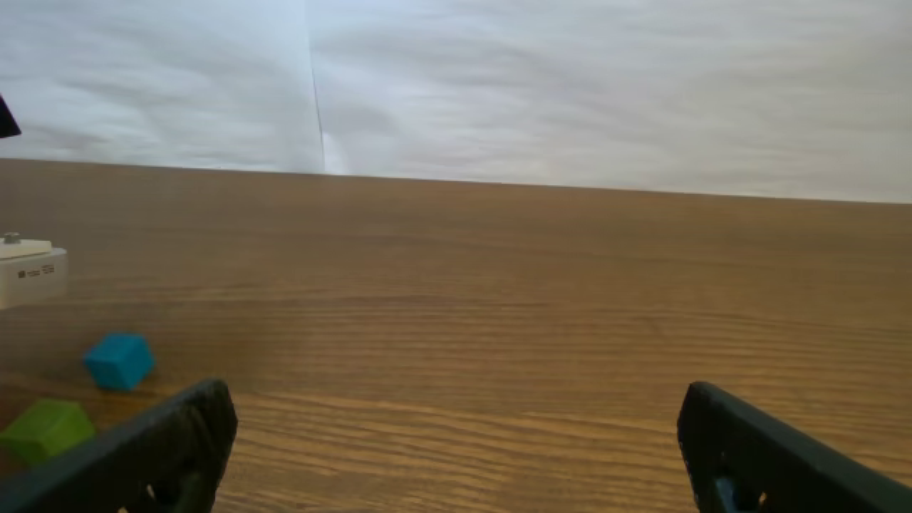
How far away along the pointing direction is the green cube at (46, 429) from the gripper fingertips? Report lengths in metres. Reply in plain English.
Measured along the approach axis, the fingertips are short of the green cube at (46, 429) by 0.106m.
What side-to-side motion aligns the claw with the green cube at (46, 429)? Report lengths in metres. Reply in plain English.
The lateral shift required before the jaws line up with the green cube at (46, 429) is 0.230m left.
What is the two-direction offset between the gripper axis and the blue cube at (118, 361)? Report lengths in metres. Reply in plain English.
Aligning the claw with the blue cube at (118, 361) in the tool frame takes 0.227m left and 0.131m down.
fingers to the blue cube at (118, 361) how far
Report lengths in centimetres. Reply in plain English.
The straight-line distance between the gripper tips and the blue cube at (118, 361) is 30.8cm.
